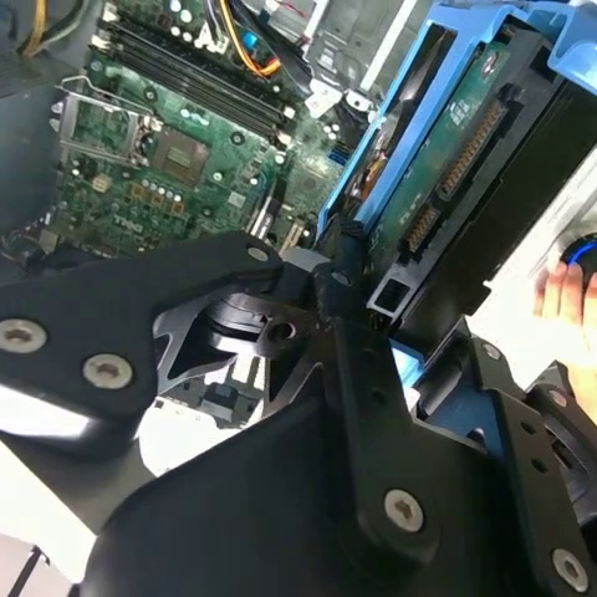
Input: How much jaw opening does the processor chip near column 179, row 156 require? Give it in inches. Leave out the unit.
Output: 1.6
Input: How far back from the lens is the processor chip near column 179, row 156? Give it in inches. Leave out the unit.
Output: 16.5
